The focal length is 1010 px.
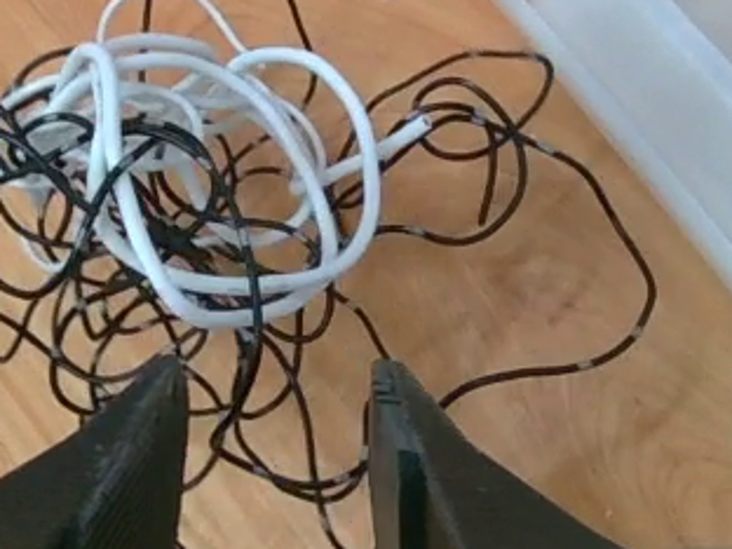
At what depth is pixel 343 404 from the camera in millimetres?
229

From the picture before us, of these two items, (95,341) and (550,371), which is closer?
(550,371)

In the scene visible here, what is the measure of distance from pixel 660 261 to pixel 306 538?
9.8 cm

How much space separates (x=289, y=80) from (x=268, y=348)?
0.068 meters

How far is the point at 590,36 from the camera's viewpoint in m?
0.193

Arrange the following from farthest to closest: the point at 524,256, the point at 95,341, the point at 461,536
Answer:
the point at 95,341, the point at 524,256, the point at 461,536

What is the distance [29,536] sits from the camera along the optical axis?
81 mm

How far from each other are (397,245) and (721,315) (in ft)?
0.235

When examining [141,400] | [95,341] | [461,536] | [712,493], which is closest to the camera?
[461,536]

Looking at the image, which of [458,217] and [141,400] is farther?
[458,217]

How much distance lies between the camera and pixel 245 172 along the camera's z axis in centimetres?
24.5

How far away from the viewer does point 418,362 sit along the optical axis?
0.227 meters

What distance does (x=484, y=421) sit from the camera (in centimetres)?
21.9

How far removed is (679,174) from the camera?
0.185m

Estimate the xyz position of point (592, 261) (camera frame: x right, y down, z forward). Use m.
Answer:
(0.049, -0.003, 0.221)

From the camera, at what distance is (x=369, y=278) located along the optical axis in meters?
0.234

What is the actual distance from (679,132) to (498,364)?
2.57 inches

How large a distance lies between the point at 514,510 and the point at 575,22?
0.418 feet

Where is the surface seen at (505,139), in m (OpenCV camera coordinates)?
(0.032, -0.031, 0.233)

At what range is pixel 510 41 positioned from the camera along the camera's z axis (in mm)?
238

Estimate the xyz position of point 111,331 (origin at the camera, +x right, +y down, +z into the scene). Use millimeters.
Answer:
(-63, 14, 248)

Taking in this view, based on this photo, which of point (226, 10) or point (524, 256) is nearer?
point (524, 256)

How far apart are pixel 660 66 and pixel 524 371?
7.1 centimetres
